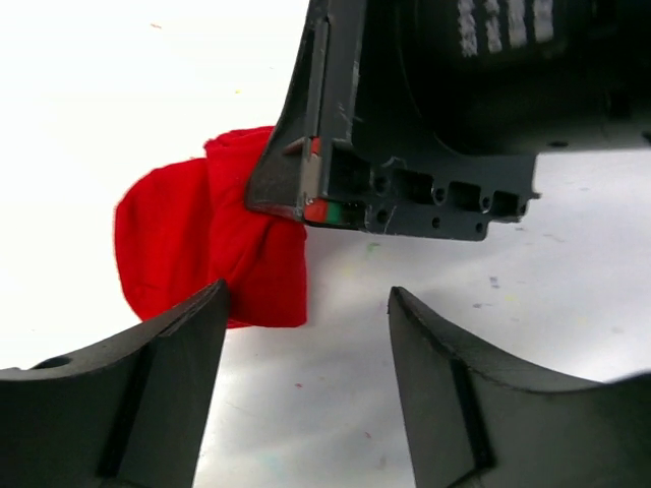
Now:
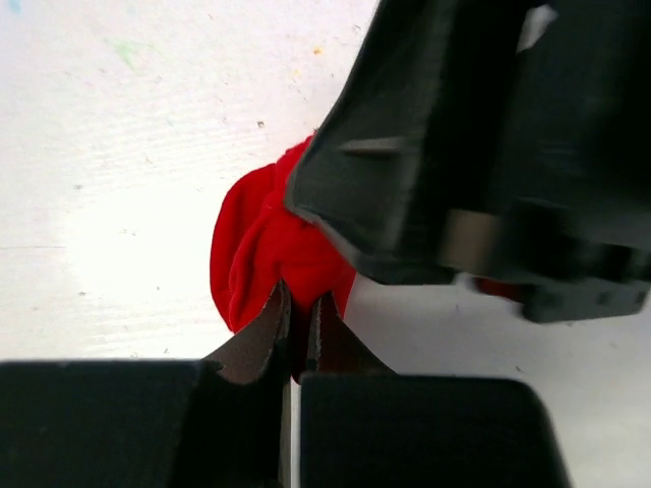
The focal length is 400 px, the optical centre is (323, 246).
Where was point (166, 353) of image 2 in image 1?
hidden
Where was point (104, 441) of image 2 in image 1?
on the gripper
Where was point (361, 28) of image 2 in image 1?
[273, 69]
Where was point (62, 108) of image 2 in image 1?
out of view
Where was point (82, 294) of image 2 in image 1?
[32, 331]
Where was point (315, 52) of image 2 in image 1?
[235, 92]
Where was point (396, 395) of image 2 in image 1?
on the gripper
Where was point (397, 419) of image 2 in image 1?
on the gripper
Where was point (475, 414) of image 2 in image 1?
on the gripper
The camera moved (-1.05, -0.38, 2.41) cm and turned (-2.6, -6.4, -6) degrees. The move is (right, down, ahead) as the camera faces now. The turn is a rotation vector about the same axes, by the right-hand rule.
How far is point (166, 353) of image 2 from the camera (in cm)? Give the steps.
Same point in image 1: hidden, so can't triangulate
Depth ≈ 17.7 cm
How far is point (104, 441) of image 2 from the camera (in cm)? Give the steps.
Same point in image 1: it moves with the camera, so can't triangulate
Depth ≈ 3.1 cm
